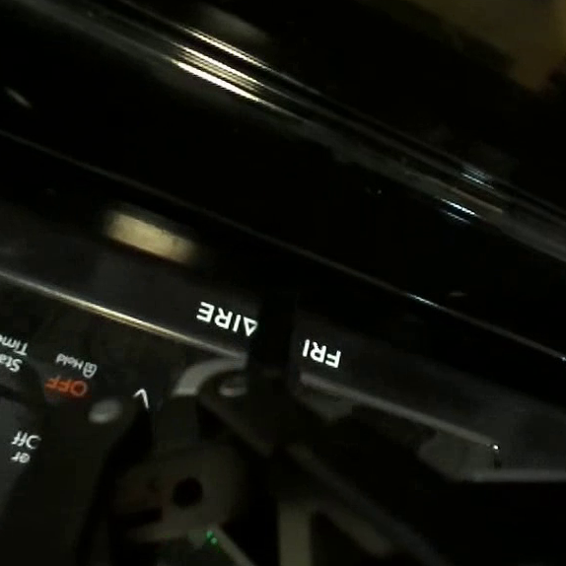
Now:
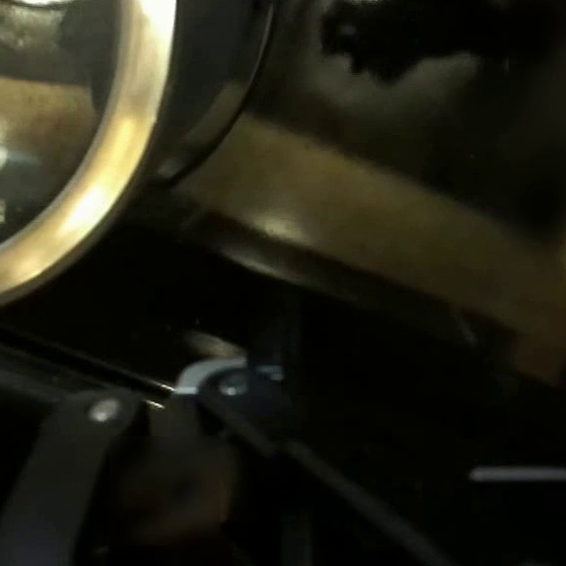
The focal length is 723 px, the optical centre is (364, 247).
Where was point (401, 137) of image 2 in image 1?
out of view
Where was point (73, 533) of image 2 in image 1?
on the gripper
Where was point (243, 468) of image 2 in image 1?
on the gripper
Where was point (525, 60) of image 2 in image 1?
out of view
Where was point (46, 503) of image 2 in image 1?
on the gripper
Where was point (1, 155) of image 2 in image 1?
out of view
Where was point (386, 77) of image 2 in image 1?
out of view
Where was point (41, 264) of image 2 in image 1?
out of view
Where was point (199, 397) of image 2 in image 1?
on the gripper
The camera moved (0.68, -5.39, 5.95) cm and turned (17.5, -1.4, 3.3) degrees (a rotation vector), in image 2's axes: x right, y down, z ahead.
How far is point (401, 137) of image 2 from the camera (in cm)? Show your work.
In image 1: out of view, so can't triangulate
Estimated depth ~ 29.0 cm
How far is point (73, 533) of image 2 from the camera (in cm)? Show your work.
In image 1: it moves with the camera, so can't triangulate
Estimated depth ~ 8.3 cm
